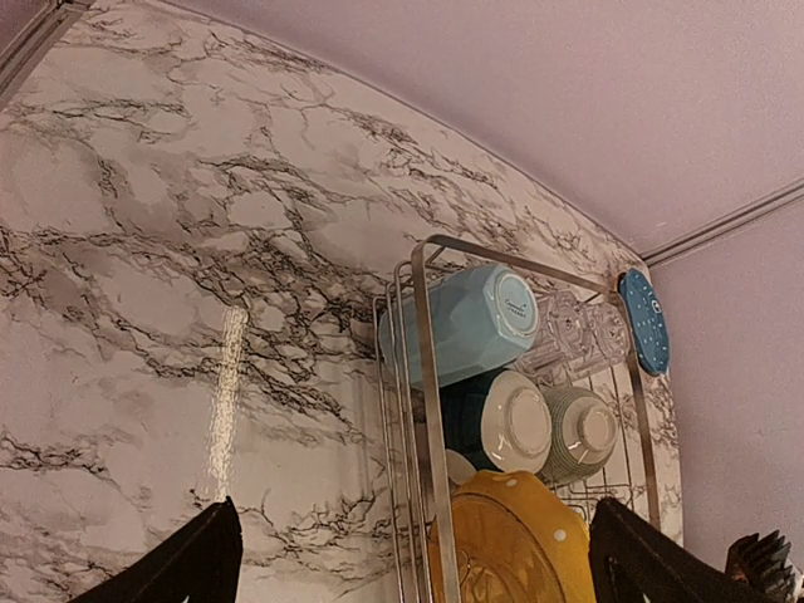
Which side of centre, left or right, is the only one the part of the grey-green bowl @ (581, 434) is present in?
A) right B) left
A
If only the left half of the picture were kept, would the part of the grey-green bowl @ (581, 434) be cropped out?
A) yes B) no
A
